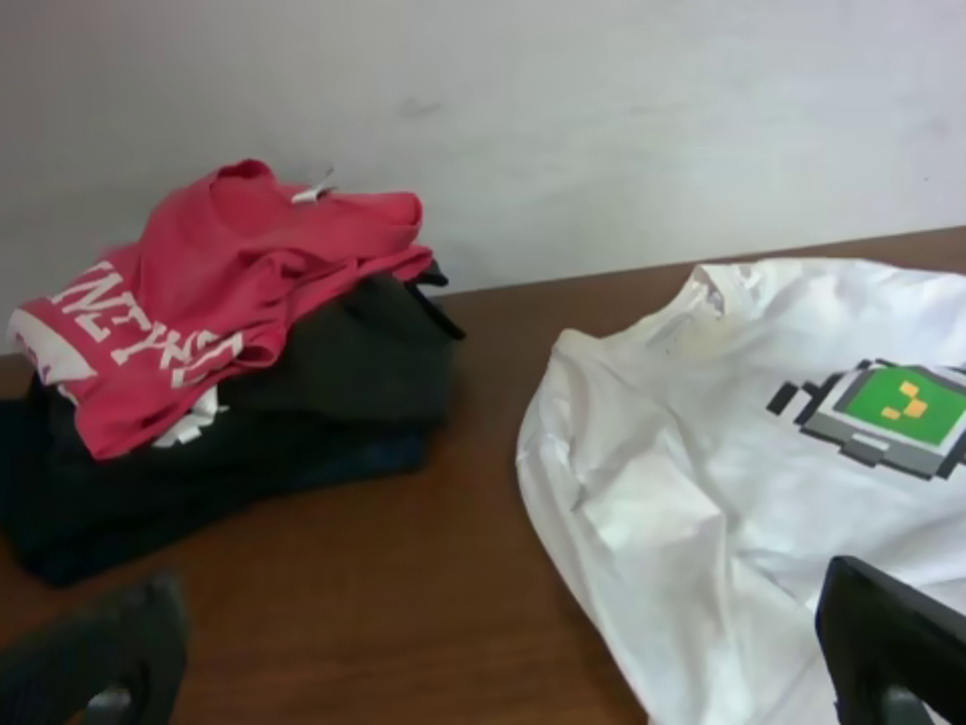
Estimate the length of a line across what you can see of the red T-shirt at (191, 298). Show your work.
Physical span ≈ 21.2 cm
Edge pixels: (56, 383), (362, 193)
Span in pixels = √((362 - 56)² + (383 - 193)²) = 360 px
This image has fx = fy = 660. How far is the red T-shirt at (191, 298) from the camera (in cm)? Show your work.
Depth = focal length × physical span / span in pixels = 660 × 21.2 / 360 = 38.9 cm
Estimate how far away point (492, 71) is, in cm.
54.2
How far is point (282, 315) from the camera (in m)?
0.38
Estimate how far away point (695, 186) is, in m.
0.59
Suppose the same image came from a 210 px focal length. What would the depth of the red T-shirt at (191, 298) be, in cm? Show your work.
Depth = focal length × physical span / span in pixels = 210 × 21.2 / 360 = 12.4 cm
